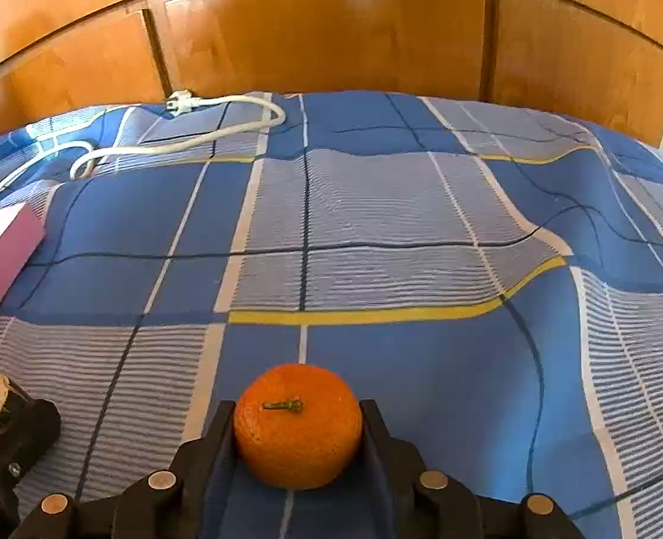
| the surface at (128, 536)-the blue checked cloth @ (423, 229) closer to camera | the surface at (128, 536) |
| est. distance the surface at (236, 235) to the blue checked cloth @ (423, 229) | 4.2 inches |
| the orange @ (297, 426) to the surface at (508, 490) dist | 3.1 inches |
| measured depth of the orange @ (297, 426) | 3.6 inches |
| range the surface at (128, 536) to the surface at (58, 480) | 3.5 inches |
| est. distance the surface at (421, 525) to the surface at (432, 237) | 6.3 inches |
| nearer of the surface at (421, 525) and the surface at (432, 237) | the surface at (421, 525) |
